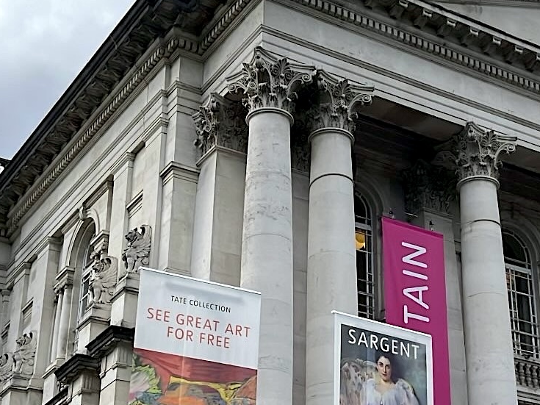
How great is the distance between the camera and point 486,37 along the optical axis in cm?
2116

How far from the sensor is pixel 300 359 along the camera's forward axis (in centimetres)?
1842

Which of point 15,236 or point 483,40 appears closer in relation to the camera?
point 483,40

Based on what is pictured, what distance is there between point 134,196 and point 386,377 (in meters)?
11.0

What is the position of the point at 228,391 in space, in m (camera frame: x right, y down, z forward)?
(-0.40, 1.82, 11.37)

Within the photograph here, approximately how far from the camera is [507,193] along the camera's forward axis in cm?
2346

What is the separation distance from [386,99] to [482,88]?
235 centimetres

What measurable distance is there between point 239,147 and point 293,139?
123 centimetres

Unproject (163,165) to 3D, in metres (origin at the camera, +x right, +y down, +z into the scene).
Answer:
(-1.80, -0.63, 20.33)

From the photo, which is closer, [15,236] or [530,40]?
[530,40]

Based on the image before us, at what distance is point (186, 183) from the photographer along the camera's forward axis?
19893 millimetres

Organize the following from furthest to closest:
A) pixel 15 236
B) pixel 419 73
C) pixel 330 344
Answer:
1. pixel 15 236
2. pixel 419 73
3. pixel 330 344

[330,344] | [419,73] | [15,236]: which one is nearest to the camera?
[330,344]

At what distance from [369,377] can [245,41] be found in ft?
31.3

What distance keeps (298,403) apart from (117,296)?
362 cm

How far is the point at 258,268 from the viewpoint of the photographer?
56.9ft

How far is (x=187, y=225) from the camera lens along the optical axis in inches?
771

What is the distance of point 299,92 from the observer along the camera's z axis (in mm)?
19458

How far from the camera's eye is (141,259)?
19904mm

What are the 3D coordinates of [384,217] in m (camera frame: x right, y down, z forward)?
(1.84, 0.25, 18.75)

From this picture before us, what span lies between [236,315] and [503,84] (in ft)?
38.2

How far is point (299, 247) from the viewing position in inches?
793
